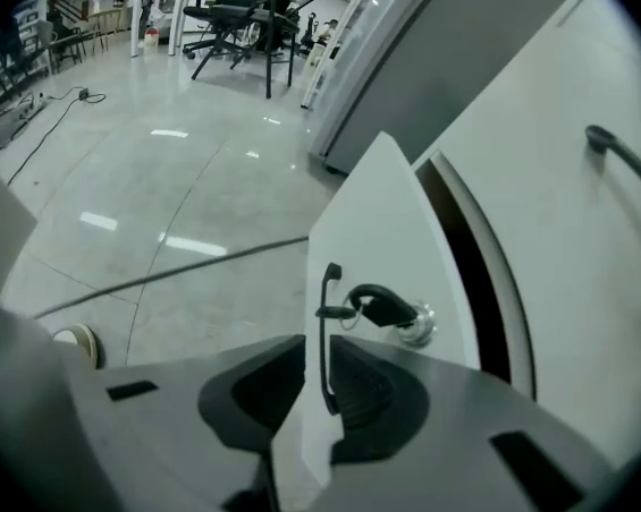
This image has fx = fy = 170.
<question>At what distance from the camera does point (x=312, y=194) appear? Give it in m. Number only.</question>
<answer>0.430</answer>
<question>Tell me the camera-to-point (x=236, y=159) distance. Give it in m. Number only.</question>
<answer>0.378</answer>
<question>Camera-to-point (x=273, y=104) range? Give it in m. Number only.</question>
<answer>0.611</answer>
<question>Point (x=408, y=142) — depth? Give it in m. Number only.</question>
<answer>0.389</answer>
